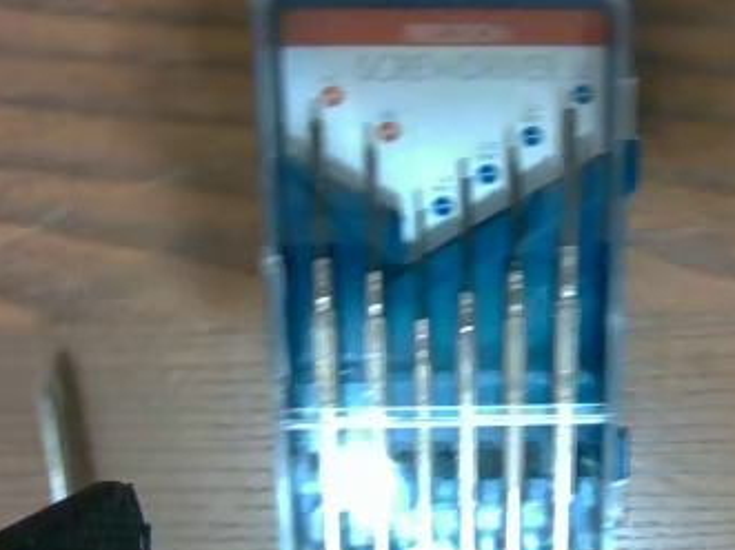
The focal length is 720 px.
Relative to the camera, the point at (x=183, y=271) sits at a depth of 16 centimeters.
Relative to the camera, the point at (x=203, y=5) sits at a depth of 15 centimeters.
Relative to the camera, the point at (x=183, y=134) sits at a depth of 16 centimeters.
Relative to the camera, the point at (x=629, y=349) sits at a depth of 16 centimeters.
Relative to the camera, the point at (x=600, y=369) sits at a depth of 15 centimeters.
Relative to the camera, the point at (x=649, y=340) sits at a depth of 15 centimeters.
